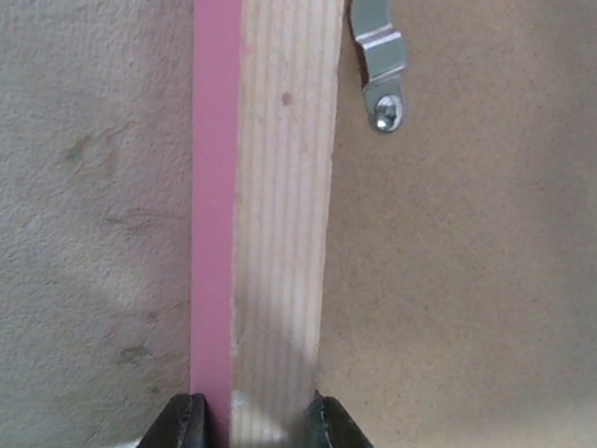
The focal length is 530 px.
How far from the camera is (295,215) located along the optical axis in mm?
77

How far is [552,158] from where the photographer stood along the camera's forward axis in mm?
119

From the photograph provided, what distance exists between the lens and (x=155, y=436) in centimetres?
7.2

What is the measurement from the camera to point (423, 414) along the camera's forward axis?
0.12m

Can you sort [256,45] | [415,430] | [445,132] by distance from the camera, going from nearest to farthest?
[256,45] < [445,132] < [415,430]

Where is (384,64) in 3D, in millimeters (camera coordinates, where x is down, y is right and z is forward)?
(-27, 14, 92)

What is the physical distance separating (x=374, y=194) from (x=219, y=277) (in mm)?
34

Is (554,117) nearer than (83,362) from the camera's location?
No

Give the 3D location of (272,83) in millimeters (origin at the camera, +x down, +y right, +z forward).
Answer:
(-19, -4, 71)

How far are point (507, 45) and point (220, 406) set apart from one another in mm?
84

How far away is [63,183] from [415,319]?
0.07 metres

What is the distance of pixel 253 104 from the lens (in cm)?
7.1

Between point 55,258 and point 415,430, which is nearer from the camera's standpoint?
point 55,258

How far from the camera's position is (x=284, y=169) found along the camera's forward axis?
74 mm

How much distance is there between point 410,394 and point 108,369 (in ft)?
0.22

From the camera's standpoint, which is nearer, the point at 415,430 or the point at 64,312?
the point at 64,312

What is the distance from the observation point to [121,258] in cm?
8.5

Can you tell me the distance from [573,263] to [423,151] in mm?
59

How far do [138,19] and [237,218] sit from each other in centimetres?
3.4

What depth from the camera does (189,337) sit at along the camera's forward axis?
3.70 inches

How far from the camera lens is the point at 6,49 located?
71 millimetres

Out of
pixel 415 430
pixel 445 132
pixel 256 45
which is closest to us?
pixel 256 45

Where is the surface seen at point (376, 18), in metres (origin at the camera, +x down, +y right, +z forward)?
(-0.034, 0.012, 0.089)
